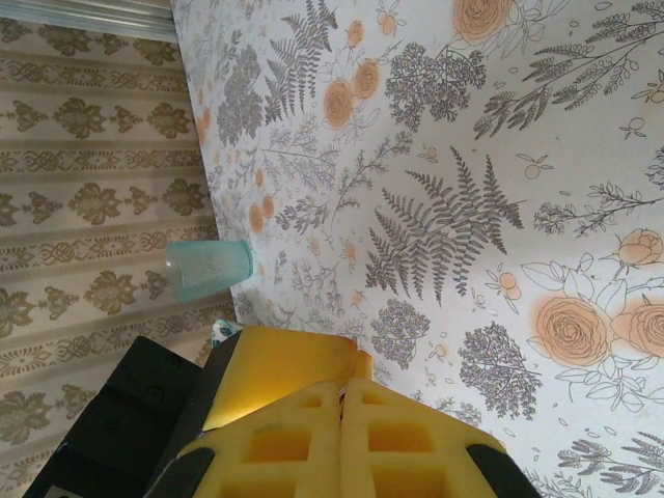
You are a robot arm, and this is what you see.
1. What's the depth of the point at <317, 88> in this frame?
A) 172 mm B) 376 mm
B
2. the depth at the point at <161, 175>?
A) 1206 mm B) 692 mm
B
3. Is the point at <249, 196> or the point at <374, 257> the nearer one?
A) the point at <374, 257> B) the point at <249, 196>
A
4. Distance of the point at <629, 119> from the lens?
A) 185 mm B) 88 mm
A
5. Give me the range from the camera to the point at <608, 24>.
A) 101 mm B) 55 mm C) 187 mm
C
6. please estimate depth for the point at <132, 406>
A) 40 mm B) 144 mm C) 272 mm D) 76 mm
B
